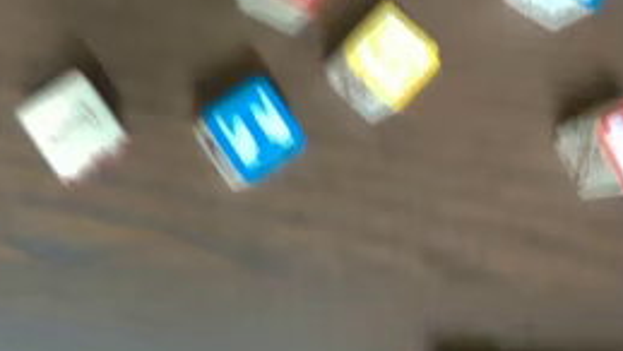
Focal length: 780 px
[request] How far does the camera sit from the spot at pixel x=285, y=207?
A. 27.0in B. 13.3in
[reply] B
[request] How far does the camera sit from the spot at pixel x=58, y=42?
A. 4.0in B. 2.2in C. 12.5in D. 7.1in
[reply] C
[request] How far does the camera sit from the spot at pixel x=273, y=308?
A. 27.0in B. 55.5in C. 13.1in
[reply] C
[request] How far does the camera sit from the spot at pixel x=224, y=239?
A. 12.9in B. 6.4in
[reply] A
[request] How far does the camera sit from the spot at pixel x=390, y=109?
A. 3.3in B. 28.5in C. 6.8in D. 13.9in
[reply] D
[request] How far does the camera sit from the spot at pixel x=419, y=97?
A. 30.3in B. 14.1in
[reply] B
